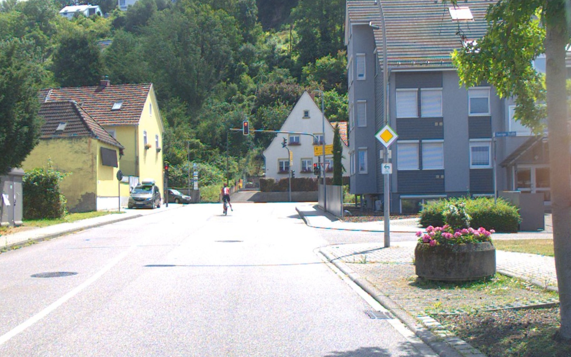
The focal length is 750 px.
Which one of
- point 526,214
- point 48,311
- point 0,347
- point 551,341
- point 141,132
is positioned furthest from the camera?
point 141,132

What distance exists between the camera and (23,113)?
25.8 meters

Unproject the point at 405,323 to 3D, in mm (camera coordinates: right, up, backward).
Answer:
(1347, -1547, -8483)

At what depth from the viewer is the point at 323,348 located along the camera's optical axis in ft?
23.2

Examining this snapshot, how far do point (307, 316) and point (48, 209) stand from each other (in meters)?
26.0

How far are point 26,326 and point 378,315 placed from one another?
13.5ft

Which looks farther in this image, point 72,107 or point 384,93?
point 72,107

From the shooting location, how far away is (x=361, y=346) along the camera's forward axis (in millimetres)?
7274

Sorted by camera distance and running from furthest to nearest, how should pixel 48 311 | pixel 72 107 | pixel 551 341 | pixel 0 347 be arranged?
pixel 72 107 → pixel 48 311 → pixel 0 347 → pixel 551 341

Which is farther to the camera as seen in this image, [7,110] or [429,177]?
[429,177]

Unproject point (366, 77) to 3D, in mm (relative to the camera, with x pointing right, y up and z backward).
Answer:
(4749, 5678, -44541)

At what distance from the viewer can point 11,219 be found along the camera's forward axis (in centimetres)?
2822

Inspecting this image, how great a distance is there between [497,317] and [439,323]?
2.30 ft

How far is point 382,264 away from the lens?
14.4 meters

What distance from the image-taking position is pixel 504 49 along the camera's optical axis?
8.55 meters

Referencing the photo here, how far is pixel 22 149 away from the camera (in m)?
26.3

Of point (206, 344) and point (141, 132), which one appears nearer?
point (206, 344)

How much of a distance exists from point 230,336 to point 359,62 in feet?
125

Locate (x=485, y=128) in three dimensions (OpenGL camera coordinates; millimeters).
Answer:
(10468, 2510, -39926)

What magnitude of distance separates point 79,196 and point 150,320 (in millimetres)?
40795

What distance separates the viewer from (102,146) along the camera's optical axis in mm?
48797

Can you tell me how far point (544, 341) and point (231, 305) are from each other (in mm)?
4190

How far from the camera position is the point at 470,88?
9384mm
